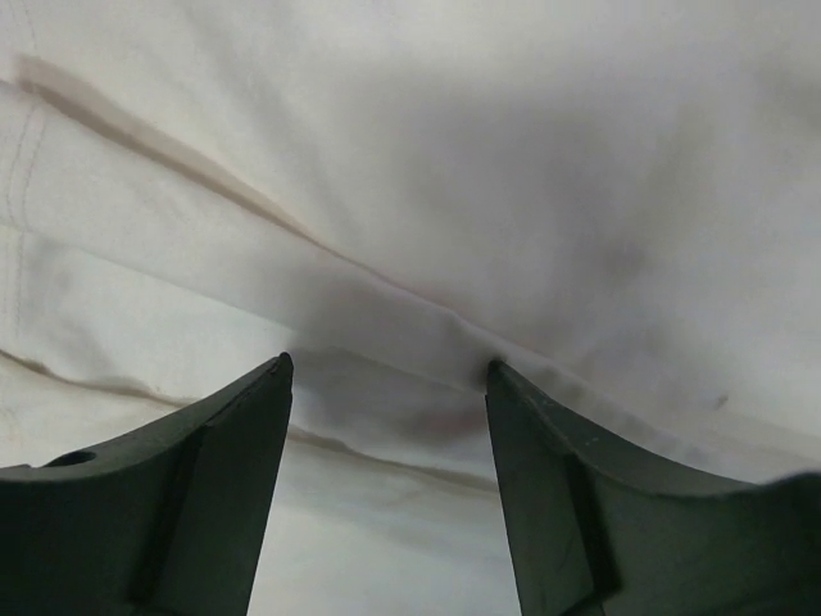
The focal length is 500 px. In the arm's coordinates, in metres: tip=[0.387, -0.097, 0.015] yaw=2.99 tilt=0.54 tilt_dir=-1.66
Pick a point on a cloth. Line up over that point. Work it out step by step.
Cloth: at (394, 193)
Where the gripper would land: (389, 366)
Gap right in the picture ≈ 0.001 m
Gap up in the picture ≈ 0.051 m
Picture right, in the arm's axes = (cos(yaw), sin(yaw)) = (cos(2.99), sin(2.99)) = (-0.989, 0.151)
Picture up, in the arm's axes = (-sin(yaw), cos(yaw)) = (-0.151, -0.989)
Move = gap right · picture right + gap up · picture up = 0.001 · (-0.989, 0.151) + 0.051 · (-0.151, -0.989) = (-0.009, -0.050) m
New position = tip + move = (0.387, -0.097) + (-0.009, -0.050) = (0.378, -0.147) m
Length of the move = √((-0.009)² + (-0.050)²) = 0.051 m
Already lined up (within 0.02 m)? 0.051 ≥ 0.02, so no
